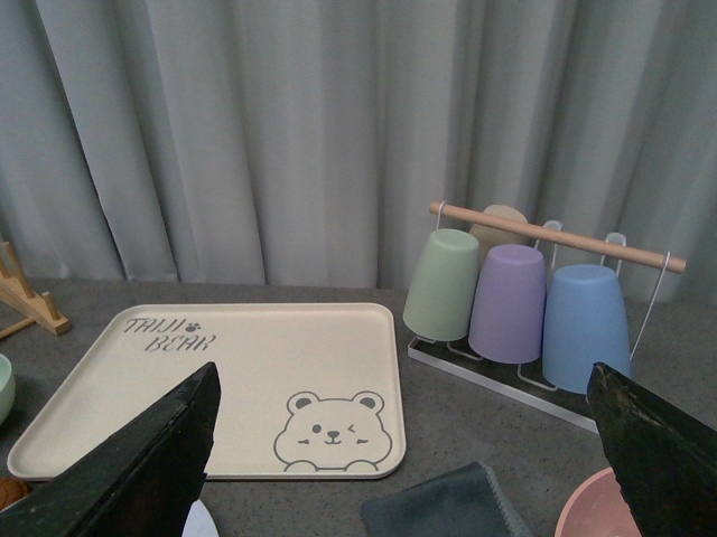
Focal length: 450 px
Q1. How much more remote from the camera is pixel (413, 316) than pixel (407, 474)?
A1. 9 cm

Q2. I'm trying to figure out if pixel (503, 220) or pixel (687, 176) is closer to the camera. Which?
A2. pixel (503, 220)

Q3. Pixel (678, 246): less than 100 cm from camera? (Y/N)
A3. Y

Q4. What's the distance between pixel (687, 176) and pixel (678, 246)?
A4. 10 cm

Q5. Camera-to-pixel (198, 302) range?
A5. 66 cm

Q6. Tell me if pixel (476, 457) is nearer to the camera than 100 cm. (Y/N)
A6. Y

